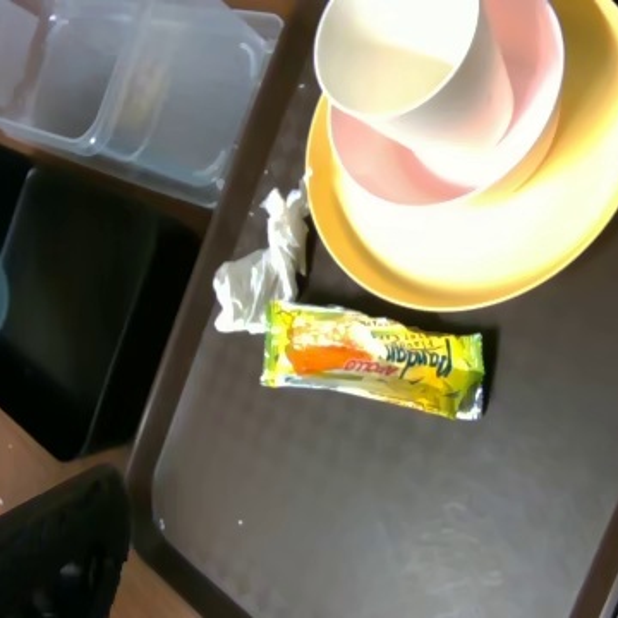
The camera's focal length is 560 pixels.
- side shift to align with the plate @ (454,256): 1.2 inches right
- approach-axis distance from the gripper tips to the white cup @ (407,52): 7.2 inches
- up-down alignment to the white cup @ (407,52), tool frame: 2.8 inches up
- gripper lateral delta to the white cup @ (407,52): 0.2 inches right
- the plate @ (454,256) depth estimate: 11.6 inches
